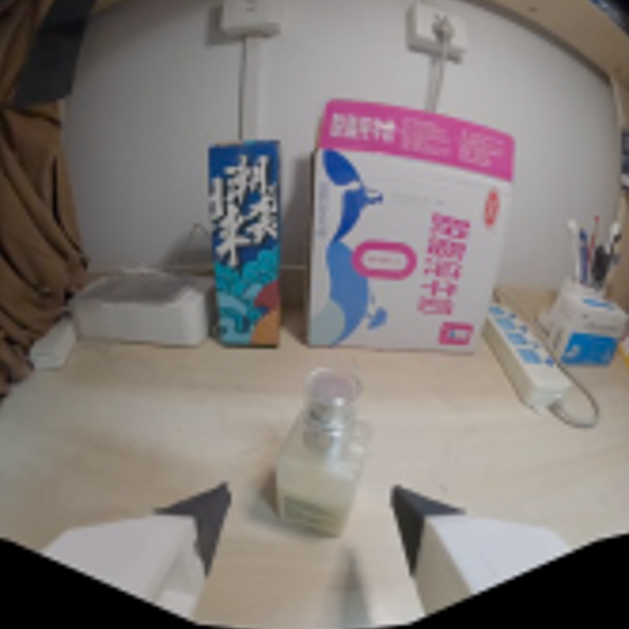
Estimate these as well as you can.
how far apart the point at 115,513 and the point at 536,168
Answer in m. 0.728 m
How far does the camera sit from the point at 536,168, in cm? 44.2 cm
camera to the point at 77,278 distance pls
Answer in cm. 36.6 cm
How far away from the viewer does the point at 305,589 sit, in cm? 14.9 cm
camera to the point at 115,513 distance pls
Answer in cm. 17.7 cm
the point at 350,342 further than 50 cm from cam No
